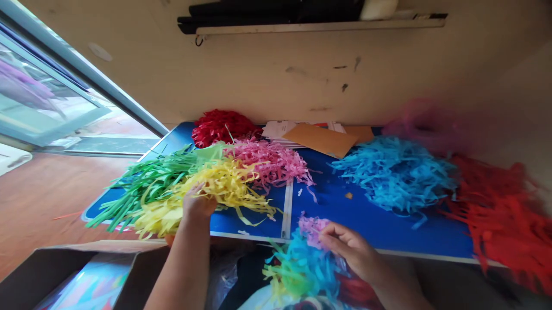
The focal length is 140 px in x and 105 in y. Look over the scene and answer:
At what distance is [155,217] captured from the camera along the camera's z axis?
0.364m

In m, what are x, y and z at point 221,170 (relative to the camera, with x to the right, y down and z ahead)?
(-0.163, 0.058, 0.386)

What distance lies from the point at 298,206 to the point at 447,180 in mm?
396

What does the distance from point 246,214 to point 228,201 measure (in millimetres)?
87

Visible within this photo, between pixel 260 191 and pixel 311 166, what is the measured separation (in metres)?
0.211

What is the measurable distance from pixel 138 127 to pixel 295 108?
6.282ft

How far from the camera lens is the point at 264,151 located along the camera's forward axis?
18.17 inches

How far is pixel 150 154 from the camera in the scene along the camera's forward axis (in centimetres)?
55.7

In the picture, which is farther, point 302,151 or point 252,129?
point 252,129

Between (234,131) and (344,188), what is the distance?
19.77 inches

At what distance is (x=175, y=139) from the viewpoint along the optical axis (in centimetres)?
60.2

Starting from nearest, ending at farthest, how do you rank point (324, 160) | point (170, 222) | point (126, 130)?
1. point (170, 222)
2. point (324, 160)
3. point (126, 130)

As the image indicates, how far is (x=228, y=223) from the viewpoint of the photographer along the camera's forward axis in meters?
0.373

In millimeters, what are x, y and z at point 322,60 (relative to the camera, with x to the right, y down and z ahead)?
(134, -388, 421)

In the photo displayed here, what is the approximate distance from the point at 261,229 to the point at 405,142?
0.532 metres

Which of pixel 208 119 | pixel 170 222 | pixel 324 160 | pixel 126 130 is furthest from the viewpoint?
pixel 126 130

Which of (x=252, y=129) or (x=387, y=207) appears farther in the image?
(x=252, y=129)

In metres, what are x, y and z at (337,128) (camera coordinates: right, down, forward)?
(0.257, -0.153, 0.602)

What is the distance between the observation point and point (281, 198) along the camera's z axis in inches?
16.28

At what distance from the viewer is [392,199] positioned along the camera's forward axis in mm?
343

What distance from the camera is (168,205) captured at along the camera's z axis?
15.07 inches

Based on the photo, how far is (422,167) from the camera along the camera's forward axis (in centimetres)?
36.7

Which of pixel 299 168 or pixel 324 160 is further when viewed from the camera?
pixel 324 160
